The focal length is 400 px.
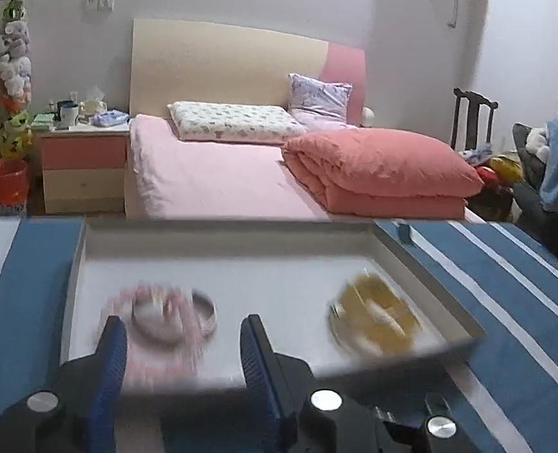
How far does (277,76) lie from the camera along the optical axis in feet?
7.20

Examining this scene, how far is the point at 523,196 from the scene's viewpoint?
1822mm

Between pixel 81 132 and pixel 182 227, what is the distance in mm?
1583

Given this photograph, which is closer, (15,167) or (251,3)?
(15,167)

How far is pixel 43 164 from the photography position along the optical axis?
5.418ft

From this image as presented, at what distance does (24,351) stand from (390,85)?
2794 millimetres

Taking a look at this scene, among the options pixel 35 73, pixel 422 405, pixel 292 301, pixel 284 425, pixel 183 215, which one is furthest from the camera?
pixel 35 73

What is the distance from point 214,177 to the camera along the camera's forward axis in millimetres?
1419

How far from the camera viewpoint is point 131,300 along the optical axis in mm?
278

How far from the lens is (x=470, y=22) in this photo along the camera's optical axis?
2.64 m

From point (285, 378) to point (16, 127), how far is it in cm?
205.1

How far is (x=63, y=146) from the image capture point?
64.96 inches

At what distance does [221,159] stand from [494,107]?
2104mm

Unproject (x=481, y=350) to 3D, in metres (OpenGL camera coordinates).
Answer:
(0.200, -0.114, -0.330)

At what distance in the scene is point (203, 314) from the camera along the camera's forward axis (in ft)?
0.98

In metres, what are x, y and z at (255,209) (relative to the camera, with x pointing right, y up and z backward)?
(-0.075, 0.054, -1.249)

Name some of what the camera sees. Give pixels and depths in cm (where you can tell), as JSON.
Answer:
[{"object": "tray", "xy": [282, 294], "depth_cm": 35.3}, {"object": "metal bangle", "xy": [176, 319]}, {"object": "pink bead bracelet", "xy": [121, 307]}, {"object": "yellow watch", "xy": [375, 319], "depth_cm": 30.2}]

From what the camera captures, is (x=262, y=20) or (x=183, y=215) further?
(x=262, y=20)
